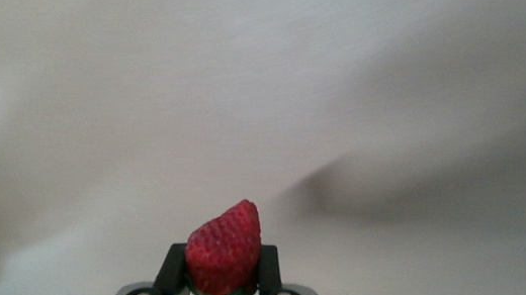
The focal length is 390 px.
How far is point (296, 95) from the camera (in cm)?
20.3
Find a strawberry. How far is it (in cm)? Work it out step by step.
Location: (223, 250)
Edges: (185, 254), (259, 254)
Size in pixels = 259 − 185 = 74 px
Real size ≈ 2.7 cm
Depth = focal length × real size ÷ size in pixels = 390 × 2.7 ÷ 74 = 14.2 cm
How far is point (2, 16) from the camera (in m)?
0.27
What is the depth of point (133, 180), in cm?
25.7
